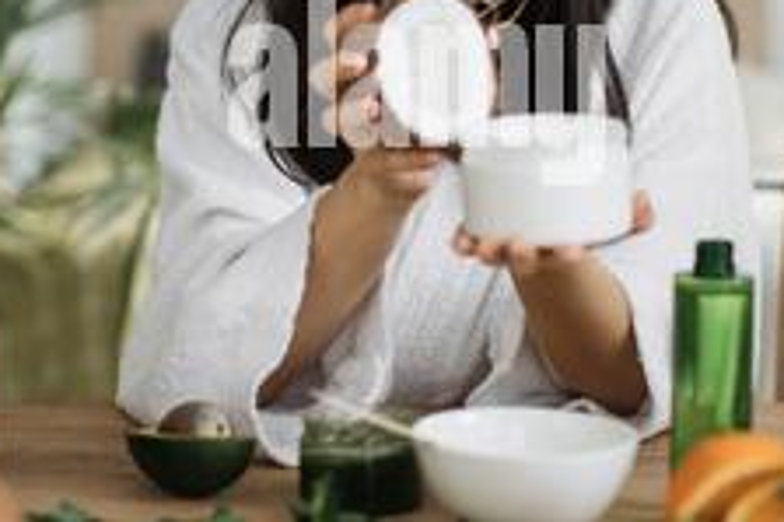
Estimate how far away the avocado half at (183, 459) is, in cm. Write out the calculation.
Edges: (126, 447), (255, 455)
True size ≈ 9.1 cm
Size in the image = √((255 − 126)² + (455 − 447)²) = 129 px
Focal length ≈ 2000 px
Distance from the camera = focal length × true size / size in the image = 2000 × 9.1 / 129 = 141.1 cm
